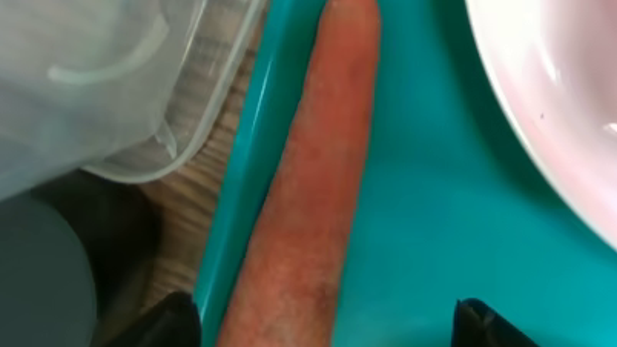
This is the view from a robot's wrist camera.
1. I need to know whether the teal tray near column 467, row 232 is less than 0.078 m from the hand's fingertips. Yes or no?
Yes
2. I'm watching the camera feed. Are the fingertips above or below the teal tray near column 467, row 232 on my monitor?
Below
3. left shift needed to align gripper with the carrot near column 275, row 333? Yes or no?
Yes
